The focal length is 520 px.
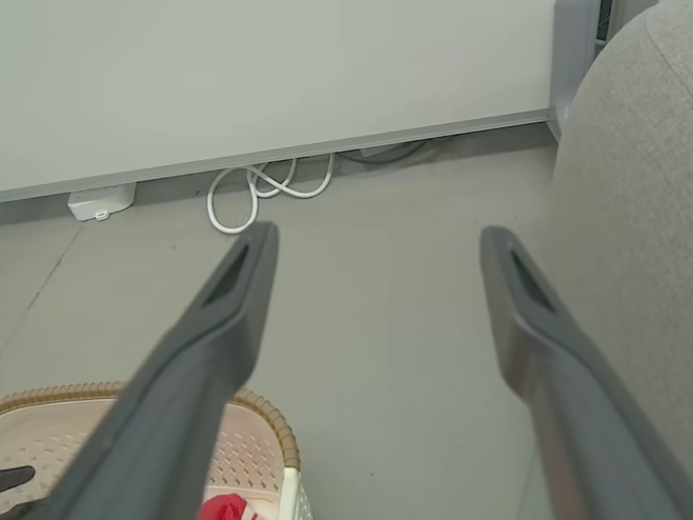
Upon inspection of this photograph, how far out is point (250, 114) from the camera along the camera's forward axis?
0.682 metres

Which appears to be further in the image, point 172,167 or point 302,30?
point 172,167

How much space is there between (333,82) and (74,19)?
31.1cm

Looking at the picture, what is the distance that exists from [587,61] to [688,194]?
482 mm

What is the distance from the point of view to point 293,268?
67.0 centimetres

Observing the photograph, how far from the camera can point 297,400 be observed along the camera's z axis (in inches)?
21.55

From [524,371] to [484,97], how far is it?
0.635 meters

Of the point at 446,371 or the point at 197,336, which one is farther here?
the point at 446,371

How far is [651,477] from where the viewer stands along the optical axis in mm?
58

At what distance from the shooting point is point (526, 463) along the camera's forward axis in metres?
0.456

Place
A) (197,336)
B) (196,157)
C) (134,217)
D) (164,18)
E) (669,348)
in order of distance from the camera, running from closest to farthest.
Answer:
(197,336), (669,348), (164,18), (196,157), (134,217)

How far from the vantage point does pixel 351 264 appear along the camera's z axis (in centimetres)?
65.7

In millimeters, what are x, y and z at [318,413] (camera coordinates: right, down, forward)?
(-29, 153, 533)

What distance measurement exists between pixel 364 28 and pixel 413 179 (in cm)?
23.2

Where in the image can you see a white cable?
(265, 190)

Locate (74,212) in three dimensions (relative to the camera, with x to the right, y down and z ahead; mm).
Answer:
(-428, -76, 826)

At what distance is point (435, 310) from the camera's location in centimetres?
58.5

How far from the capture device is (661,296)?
226 millimetres
